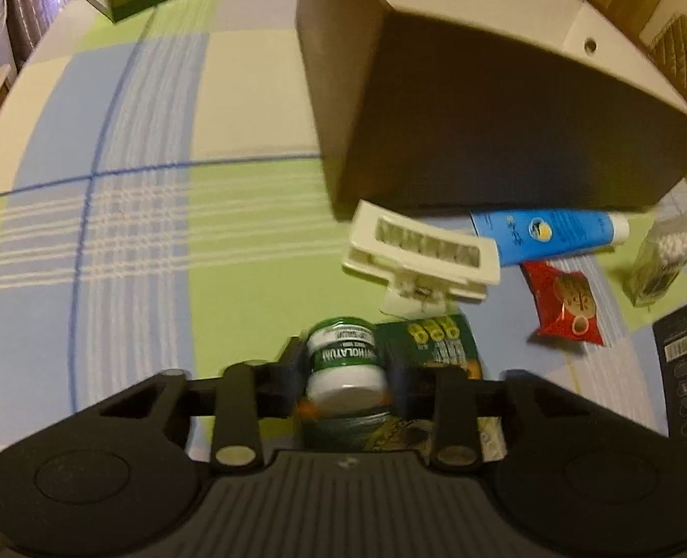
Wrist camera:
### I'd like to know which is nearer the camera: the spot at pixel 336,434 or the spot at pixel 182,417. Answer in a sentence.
Between the spot at pixel 182,417 and the spot at pixel 336,434, the nearer to the camera turns out to be the spot at pixel 182,417.

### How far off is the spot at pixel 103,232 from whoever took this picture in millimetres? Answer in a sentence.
From the look of it, the spot at pixel 103,232 is 190 mm from the camera.

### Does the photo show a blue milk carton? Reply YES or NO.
NO.

